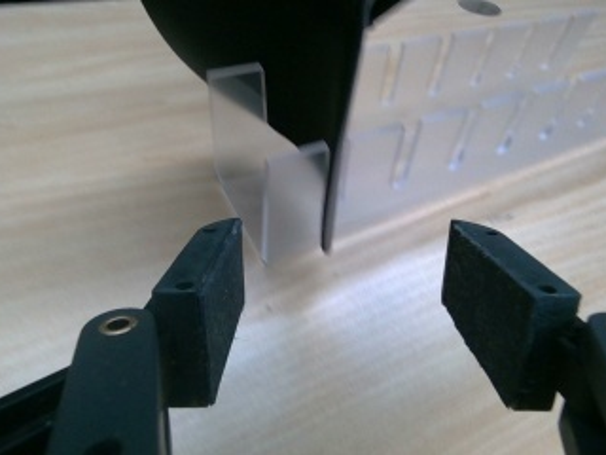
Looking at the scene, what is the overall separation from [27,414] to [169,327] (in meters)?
0.024

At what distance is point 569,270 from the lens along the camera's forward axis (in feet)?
0.912

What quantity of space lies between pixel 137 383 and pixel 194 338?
1.9cm

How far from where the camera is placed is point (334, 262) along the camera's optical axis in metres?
0.255

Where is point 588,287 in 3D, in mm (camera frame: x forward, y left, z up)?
(271, -190, -40)

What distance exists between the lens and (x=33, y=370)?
0.182 meters

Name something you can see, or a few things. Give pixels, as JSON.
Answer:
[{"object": "rack", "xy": [290, 201]}]

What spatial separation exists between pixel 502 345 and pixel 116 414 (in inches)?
2.69

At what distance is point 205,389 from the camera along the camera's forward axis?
0.076 meters

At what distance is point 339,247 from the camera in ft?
0.860

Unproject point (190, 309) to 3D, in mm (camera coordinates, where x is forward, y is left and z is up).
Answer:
(71, 20, -14)

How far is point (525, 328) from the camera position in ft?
0.237

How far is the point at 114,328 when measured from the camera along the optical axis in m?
0.068

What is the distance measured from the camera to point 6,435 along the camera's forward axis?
0.060 meters
